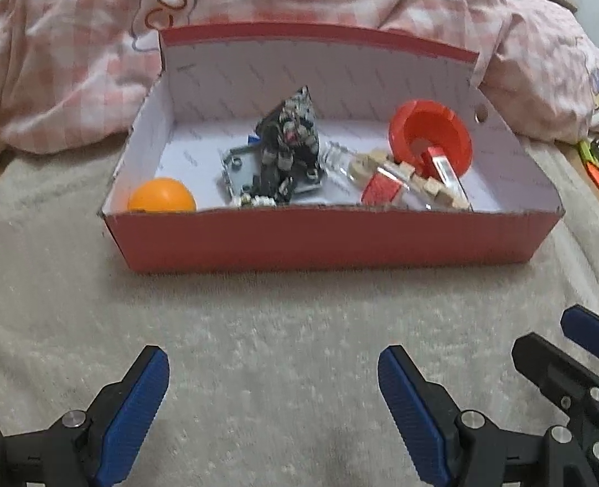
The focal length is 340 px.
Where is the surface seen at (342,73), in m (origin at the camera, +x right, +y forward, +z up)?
(0.038, 0.261, 0.144)

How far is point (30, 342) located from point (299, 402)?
0.15m

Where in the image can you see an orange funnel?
[429,138]

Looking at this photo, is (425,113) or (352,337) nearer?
(352,337)

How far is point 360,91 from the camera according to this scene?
0.28 meters

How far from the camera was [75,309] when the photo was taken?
0.16 m

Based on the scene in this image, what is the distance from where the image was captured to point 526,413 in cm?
14.4

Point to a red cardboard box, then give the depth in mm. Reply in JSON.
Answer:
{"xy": [320, 242], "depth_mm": 171}

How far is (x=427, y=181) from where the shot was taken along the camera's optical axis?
225 millimetres

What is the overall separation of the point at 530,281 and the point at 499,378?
8.3 centimetres

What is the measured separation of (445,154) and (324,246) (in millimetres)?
145

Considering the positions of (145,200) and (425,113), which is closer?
(145,200)

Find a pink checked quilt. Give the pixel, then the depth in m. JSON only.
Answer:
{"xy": [44, 54], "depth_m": 0.191}

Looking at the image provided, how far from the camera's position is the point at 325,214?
154mm

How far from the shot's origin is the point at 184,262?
175 mm

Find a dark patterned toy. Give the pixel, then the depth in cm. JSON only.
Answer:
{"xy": [290, 145], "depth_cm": 19.3}

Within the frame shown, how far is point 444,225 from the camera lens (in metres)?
0.17

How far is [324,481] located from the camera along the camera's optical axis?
123mm

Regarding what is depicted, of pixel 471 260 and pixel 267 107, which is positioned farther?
pixel 267 107

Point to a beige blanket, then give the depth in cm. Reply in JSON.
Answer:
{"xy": [265, 331], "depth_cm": 16.7}

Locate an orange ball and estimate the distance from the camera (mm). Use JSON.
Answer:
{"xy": [161, 195], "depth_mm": 168}

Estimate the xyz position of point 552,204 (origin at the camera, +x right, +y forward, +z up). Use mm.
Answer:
(175, 185, 29)

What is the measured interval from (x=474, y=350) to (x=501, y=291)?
0.170ft
